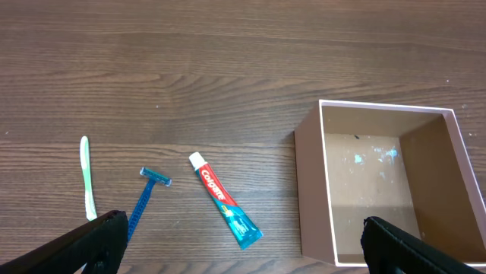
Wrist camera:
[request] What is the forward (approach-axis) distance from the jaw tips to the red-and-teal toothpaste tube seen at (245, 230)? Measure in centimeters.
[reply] About 16.7 centimeters
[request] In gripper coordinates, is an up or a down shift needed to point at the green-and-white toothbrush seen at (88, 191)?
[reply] Down
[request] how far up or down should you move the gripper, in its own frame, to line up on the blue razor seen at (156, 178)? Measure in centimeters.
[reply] Down: 12.1 centimeters
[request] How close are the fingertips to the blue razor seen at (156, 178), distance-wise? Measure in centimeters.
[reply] About 26.1 centimeters
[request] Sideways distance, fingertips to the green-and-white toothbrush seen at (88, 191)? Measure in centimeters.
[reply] Left: 20.6 centimeters
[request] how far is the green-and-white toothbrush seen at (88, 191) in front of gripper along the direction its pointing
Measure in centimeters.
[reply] About 18.9 centimeters
